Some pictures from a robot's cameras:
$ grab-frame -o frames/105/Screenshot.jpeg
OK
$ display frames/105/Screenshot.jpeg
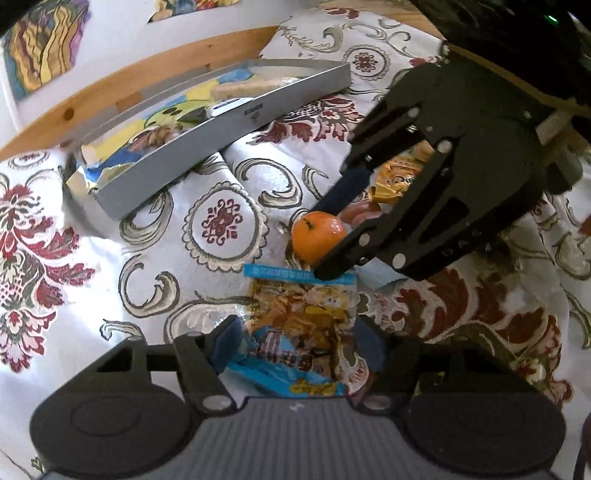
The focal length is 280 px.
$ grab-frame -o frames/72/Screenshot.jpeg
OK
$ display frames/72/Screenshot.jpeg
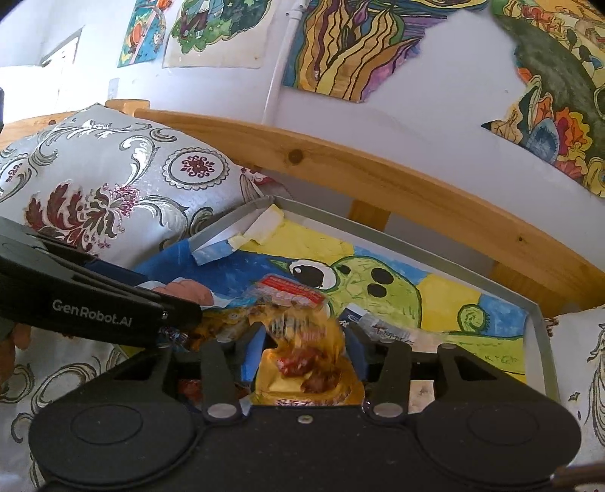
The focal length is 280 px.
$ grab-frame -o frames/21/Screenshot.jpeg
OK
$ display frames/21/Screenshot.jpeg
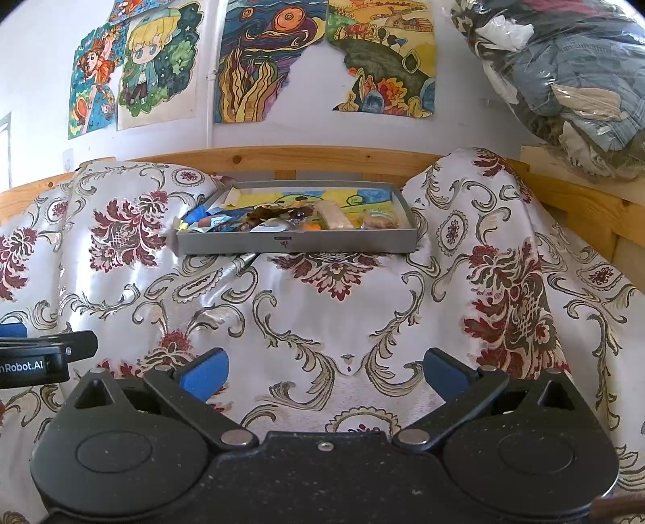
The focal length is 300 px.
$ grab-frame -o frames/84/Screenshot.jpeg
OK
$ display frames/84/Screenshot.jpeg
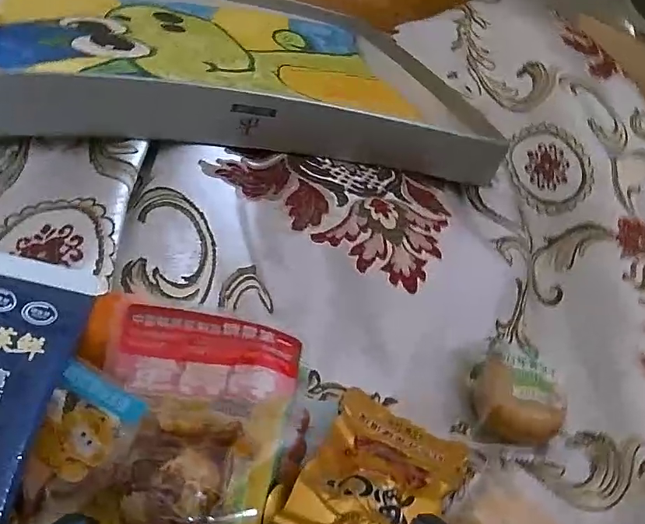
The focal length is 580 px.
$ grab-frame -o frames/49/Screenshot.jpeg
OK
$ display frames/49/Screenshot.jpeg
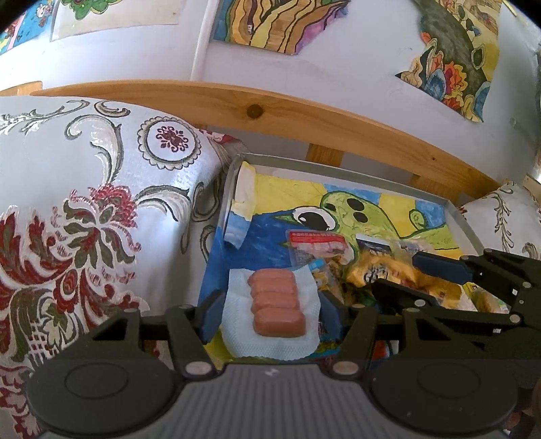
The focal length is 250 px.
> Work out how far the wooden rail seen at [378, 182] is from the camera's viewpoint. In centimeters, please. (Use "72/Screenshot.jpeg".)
30.6 cm
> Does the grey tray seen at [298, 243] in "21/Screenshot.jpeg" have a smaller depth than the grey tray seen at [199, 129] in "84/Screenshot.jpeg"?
no
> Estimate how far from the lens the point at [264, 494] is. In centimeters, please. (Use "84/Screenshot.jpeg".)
15.9 cm
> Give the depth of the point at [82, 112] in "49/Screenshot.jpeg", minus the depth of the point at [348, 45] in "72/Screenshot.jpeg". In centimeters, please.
-15.7 cm
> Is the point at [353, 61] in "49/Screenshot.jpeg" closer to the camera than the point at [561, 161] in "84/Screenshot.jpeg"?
yes
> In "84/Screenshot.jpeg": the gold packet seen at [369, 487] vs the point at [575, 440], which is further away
the point at [575, 440]
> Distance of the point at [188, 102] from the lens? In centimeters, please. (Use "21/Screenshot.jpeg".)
60.9 cm
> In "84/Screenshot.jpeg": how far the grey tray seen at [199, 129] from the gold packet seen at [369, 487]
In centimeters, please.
19.2 cm
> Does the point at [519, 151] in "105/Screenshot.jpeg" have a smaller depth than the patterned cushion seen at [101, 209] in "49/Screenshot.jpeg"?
yes
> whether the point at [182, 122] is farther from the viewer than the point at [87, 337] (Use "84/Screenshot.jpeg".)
yes
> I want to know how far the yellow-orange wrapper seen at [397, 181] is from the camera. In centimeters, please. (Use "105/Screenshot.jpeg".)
21.8 cm
